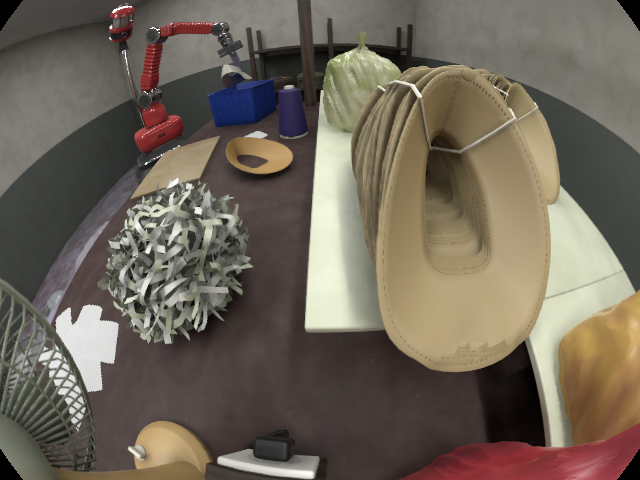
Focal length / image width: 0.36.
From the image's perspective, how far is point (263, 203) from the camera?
1.817 feet

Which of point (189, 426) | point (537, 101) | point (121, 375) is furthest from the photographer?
point (537, 101)

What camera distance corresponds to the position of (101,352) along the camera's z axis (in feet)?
0.886

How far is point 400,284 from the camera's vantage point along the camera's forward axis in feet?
0.612

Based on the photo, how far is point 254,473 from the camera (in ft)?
0.368

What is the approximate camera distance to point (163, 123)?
1.026m

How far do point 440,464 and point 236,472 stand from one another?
0.194m

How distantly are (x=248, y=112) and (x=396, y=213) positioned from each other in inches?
44.44

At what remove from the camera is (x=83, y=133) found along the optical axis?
1.683 meters

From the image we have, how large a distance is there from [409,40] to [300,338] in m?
2.963

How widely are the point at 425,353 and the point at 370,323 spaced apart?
0.059m

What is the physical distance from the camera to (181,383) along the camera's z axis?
260 mm

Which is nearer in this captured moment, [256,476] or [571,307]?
[256,476]

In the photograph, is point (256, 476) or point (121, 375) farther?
point (121, 375)

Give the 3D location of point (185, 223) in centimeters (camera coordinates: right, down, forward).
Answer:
(-18.4, -2.3, 27.7)

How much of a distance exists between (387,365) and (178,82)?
398.0 centimetres

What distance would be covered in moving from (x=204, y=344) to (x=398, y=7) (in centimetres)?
362.5

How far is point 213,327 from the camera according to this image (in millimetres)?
331

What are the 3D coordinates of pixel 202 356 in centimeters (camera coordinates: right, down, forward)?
(-18.3, 18.2, 29.5)

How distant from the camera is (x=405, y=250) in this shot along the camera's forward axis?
196 millimetres

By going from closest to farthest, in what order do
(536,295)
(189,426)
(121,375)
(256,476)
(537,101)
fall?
(256,476) → (536,295) → (189,426) → (121,375) → (537,101)

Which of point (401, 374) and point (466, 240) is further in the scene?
point (401, 374)

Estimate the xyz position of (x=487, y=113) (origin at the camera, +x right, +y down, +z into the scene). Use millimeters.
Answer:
(182, -138, 177)
